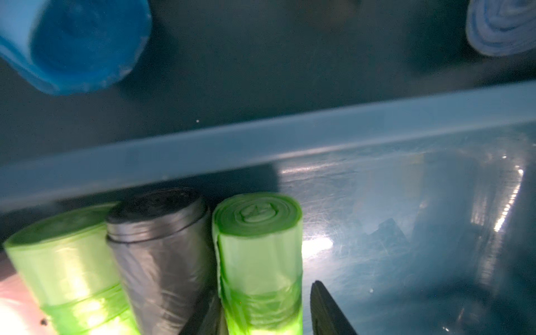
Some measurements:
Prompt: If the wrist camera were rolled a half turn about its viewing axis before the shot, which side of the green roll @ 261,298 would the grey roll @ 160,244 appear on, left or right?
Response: Right.

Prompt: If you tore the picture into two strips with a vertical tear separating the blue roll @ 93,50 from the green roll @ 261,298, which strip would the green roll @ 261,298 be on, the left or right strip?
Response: Right.

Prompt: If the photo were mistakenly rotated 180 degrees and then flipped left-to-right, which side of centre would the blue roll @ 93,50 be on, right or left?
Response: Left.

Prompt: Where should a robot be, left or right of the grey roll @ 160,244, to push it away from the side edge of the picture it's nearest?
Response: Left.

